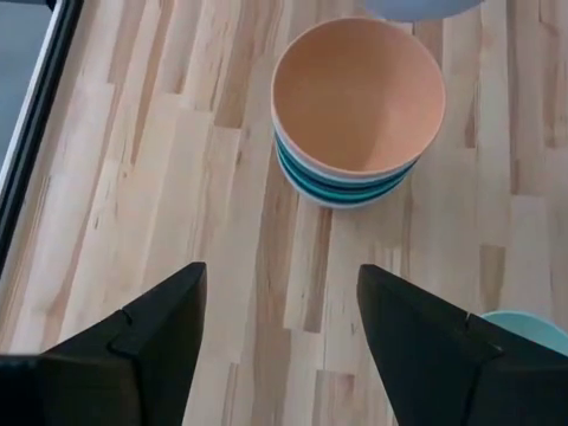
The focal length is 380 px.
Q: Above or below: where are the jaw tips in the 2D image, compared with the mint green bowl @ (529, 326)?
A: above
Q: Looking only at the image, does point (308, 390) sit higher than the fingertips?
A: no
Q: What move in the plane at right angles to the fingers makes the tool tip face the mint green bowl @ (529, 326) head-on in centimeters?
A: right by 25.8, then down by 17.2
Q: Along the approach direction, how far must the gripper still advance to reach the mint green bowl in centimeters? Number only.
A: 21.6
